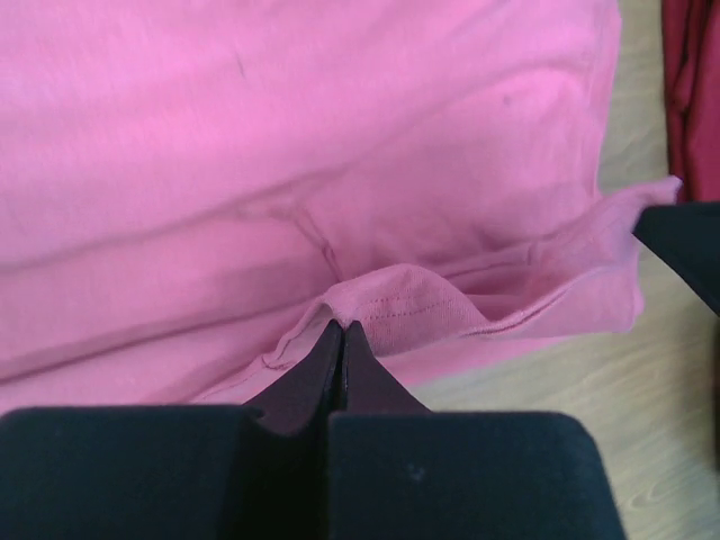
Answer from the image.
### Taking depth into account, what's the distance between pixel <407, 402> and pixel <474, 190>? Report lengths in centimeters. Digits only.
21.9

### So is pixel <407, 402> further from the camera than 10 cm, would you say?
no

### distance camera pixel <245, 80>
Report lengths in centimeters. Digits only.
22.2

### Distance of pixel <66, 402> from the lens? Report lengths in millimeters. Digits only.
208

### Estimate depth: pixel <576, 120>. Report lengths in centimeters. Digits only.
30.0

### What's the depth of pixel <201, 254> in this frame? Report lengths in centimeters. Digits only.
22.4

